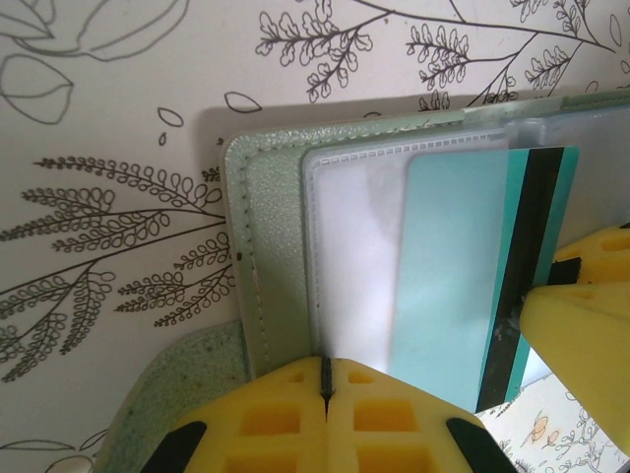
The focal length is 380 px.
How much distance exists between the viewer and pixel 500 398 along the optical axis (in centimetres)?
13.0

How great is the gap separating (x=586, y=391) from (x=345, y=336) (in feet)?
0.200

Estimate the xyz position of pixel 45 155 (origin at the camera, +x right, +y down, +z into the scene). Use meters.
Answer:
(-0.043, -0.013, 0.060)

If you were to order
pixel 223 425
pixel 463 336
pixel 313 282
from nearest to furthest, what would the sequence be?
pixel 223 425, pixel 313 282, pixel 463 336

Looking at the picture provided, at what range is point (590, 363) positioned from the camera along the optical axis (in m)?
0.091

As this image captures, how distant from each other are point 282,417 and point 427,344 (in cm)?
5.1

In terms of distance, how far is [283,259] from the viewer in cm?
8.0

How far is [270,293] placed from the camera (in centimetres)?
8.1

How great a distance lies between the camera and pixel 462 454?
5.4cm

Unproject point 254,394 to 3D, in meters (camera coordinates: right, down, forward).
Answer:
(-0.012, 0.030, 0.073)

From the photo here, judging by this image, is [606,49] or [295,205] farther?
[606,49]

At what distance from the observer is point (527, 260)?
0.358ft

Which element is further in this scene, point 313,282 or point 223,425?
point 313,282

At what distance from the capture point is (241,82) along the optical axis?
0.230ft

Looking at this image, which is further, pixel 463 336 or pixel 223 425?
pixel 463 336

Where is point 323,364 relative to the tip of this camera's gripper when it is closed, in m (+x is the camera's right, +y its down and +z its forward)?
(-0.001, -0.006, -0.008)

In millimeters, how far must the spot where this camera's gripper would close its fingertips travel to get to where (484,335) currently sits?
52

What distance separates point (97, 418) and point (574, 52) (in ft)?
0.498

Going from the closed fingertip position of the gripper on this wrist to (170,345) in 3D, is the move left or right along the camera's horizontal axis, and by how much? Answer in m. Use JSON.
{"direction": "left", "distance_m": 0.032}

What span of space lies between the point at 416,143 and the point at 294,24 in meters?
0.035

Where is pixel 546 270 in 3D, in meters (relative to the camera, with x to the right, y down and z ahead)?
(0.068, 0.010, 0.113)

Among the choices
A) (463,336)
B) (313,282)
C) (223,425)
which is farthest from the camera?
(463,336)

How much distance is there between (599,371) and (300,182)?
82 mm

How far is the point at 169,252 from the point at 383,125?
0.167 feet

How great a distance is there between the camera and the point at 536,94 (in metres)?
0.107

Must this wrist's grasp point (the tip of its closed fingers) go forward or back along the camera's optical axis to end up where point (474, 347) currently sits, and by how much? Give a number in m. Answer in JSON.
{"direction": "forward", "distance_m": 0.021}

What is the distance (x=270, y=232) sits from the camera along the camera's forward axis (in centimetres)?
7.7
